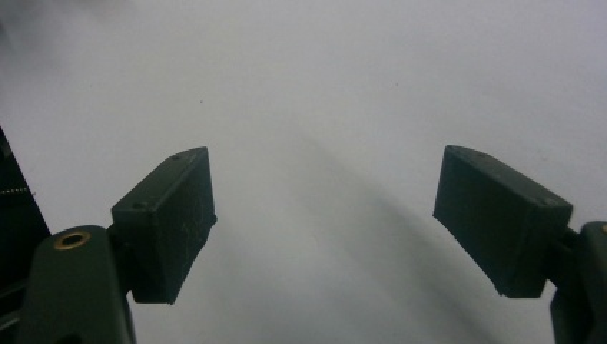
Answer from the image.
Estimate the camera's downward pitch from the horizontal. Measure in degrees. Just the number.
63
